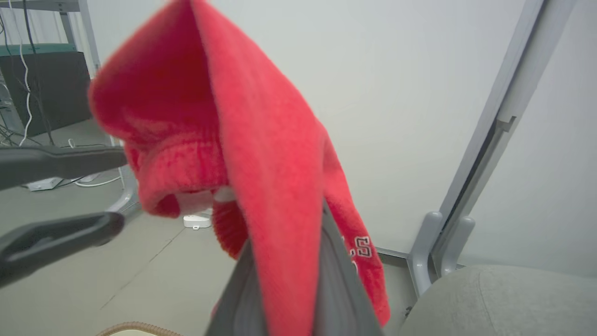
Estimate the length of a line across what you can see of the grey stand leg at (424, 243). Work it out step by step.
True size ≈ 21.2 cm
Endpoints: (415, 291), (430, 212)
Size in the image = sqrt((430 - 415)^2 + (291 - 212)^2) = 80 px
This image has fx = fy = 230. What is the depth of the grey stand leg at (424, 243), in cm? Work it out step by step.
Distance from the camera = focal length * true size / size in the image = 230 * 21.2 / 80 = 61.0 cm
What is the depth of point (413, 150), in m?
0.522
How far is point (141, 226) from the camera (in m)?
0.777
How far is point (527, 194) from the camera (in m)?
0.501
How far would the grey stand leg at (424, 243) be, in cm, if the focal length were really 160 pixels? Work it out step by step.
Distance from the camera = focal length * true size / size in the image = 160 * 21.2 / 80 = 42.4 cm
